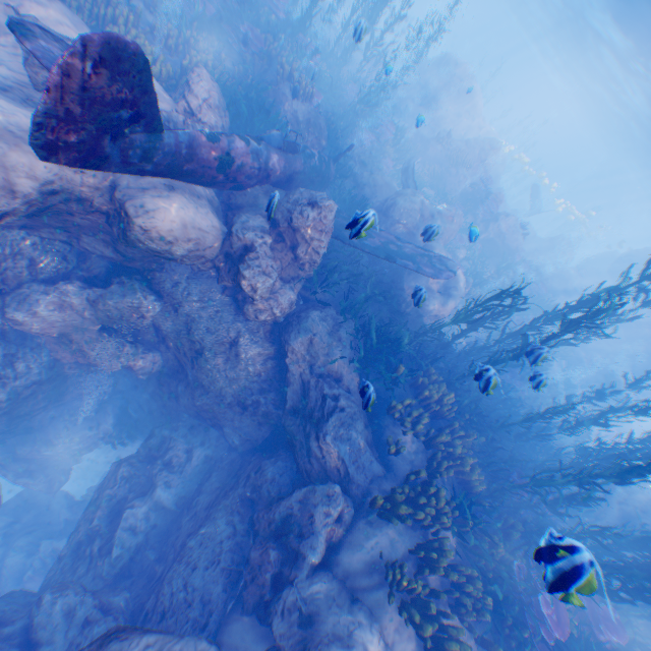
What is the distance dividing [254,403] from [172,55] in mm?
11641

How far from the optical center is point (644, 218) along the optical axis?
6281cm

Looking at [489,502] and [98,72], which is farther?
[489,502]

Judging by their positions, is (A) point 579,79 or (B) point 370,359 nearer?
(B) point 370,359

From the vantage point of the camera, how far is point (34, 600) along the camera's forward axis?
7.88 meters

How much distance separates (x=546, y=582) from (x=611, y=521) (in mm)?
13873

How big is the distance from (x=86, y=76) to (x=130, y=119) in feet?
2.97

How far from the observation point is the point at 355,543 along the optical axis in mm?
6906

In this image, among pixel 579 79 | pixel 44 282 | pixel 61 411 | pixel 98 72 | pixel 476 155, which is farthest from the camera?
pixel 579 79

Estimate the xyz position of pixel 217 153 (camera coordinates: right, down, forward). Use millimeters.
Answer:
(-2278, -3625, 6844)

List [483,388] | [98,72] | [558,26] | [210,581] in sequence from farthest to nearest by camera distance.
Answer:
1. [558,26]
2. [210,581]
3. [483,388]
4. [98,72]

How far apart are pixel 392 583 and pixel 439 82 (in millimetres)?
33528

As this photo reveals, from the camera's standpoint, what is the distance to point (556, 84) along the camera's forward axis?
5325cm

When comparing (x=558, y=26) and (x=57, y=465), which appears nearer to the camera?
(x=57, y=465)

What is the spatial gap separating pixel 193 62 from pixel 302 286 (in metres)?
8.10

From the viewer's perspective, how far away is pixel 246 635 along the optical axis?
6.41 metres

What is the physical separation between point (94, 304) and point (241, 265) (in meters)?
3.87

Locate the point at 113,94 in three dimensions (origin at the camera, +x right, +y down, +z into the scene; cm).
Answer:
(-284, -310, 436)

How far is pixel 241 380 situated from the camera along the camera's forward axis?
9.55 meters

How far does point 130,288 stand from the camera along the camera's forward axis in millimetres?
7965

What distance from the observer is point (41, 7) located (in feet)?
23.0

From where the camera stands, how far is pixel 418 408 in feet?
28.8

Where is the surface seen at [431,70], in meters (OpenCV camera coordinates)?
(8.85, -21.22, 27.11)
